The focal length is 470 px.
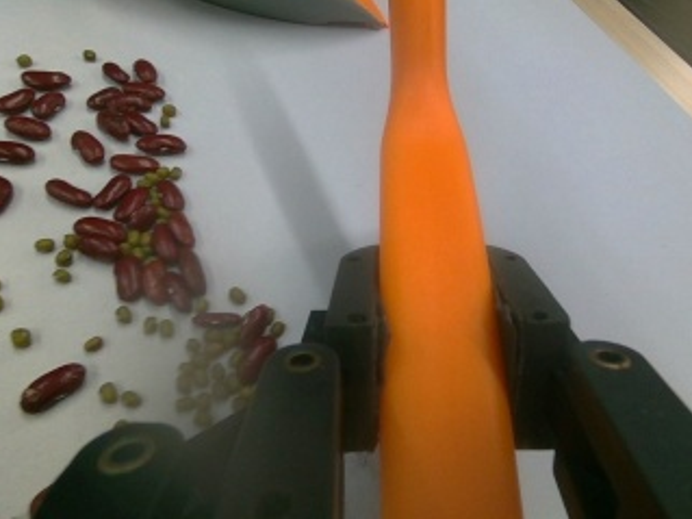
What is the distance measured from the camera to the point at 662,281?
0.626 feet

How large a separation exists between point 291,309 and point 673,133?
246mm

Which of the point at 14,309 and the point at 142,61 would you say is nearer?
the point at 14,309

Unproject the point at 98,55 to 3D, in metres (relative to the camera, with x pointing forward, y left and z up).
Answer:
(0.215, 0.108, 0.090)

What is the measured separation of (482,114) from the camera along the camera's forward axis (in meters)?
0.236

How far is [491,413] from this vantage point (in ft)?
0.239

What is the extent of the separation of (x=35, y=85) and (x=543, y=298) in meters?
0.209

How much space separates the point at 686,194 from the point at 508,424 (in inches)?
8.73

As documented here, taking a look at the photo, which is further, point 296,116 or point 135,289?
point 296,116

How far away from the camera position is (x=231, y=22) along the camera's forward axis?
0.245 m

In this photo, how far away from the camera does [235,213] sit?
0.581ft

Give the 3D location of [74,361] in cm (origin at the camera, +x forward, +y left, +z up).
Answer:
(14.0, 7.6, -2.9)

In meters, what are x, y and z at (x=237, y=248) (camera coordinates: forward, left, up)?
(0.169, 0.037, 0.004)

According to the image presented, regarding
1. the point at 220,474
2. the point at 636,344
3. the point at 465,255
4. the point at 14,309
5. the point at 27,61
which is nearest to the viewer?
the point at 220,474

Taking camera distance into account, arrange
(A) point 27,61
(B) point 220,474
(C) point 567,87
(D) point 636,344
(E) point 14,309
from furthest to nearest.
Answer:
(C) point 567,87 > (A) point 27,61 > (D) point 636,344 > (E) point 14,309 > (B) point 220,474

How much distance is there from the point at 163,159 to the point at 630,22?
0.395 meters

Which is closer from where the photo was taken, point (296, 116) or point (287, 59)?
point (296, 116)

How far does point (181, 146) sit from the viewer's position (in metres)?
0.189

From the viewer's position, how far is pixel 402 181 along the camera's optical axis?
90 millimetres

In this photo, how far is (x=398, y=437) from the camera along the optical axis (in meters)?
0.074

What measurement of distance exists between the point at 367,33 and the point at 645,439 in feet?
0.842

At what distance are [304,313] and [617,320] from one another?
0.396 feet

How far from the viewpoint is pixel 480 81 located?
0.253 m
